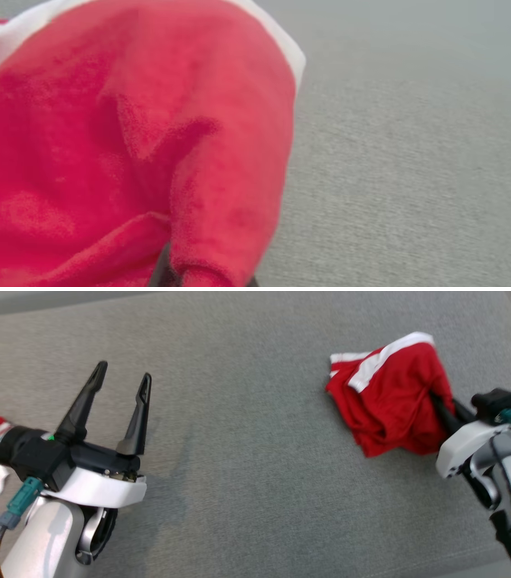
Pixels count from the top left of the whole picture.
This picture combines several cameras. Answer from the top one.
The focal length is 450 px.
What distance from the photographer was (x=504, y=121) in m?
0.31

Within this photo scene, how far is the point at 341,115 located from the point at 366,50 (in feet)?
0.32

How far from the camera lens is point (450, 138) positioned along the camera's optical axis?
0.904ft

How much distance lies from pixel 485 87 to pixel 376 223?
193 mm

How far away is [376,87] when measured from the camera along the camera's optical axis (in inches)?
11.74

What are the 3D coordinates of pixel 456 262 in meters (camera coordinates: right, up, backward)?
(0.087, -0.053, -0.201)

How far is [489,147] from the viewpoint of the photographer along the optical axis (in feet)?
0.92

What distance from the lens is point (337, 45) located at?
1.089ft

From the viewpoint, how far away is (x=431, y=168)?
247 millimetres

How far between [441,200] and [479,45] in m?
0.50

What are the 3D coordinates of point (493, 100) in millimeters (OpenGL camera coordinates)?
(159, 27, -331)

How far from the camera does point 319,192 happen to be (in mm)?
209

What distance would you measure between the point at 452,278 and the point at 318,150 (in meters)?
0.08

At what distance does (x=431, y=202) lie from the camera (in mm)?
226

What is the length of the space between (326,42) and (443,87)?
84mm

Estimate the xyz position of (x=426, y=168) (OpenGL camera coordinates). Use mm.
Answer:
(88, -14, -246)

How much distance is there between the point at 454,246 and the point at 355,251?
52 millimetres

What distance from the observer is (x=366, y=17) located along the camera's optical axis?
63.8 cm
